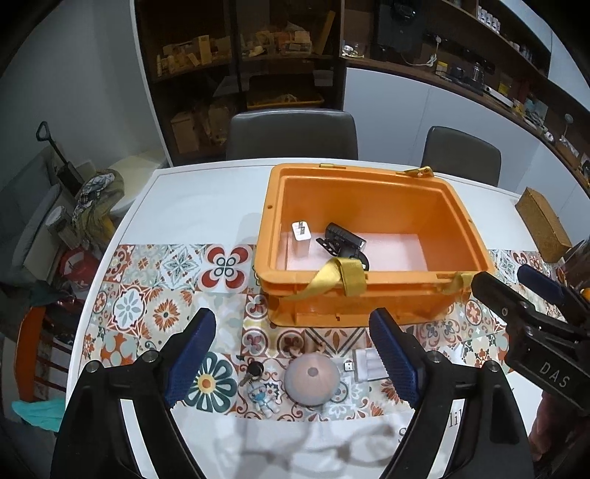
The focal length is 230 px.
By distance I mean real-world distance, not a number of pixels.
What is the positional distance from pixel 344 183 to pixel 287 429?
36.0cm

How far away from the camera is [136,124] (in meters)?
1.065

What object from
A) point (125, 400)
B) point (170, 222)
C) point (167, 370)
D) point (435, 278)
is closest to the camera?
point (167, 370)

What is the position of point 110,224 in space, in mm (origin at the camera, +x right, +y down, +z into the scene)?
(-963, -136, 908)

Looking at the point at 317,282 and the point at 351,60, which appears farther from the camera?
the point at 351,60

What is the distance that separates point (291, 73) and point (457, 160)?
0.983m

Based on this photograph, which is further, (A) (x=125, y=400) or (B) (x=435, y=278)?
(A) (x=125, y=400)

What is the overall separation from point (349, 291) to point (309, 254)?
0.185 m

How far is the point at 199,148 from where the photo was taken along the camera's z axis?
106.5cm

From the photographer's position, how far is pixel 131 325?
1.025ft

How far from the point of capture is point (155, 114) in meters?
0.776

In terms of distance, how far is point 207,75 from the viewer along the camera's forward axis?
3.686ft

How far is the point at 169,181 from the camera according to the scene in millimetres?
553

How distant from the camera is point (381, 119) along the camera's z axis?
2.647 feet

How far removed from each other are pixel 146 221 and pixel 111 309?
0.227 meters

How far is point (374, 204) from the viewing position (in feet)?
1.149

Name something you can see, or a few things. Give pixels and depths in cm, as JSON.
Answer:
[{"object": "patterned tile mat", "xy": [162, 295], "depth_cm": 35.0}, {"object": "bench", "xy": [207, 206], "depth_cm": 48.0}, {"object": "dark key", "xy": [254, 369], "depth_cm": 27.7}, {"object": "small astronaut figure keychain", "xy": [262, 396], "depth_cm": 24.1}]

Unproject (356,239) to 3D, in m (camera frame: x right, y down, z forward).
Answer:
(0.105, -0.019, 0.363)
